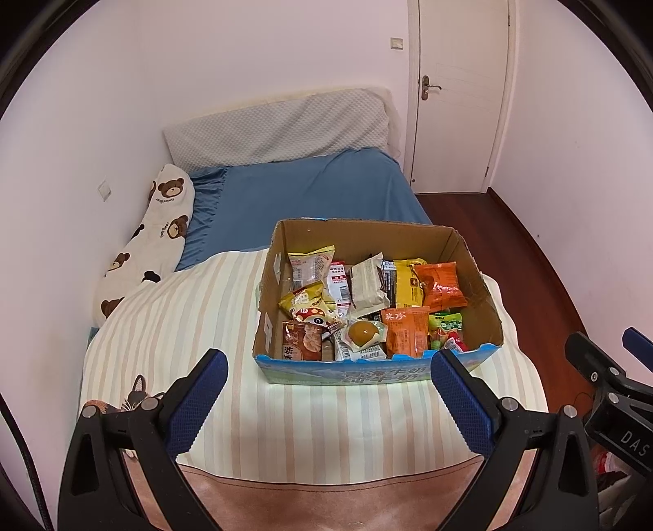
### How far off is the orange packet at (406, 333) from whoever took this picture? Reply in plain English.
Maybe 35.1 centimeters.

### Where in the image can you see a cardboard box?
(367, 235)

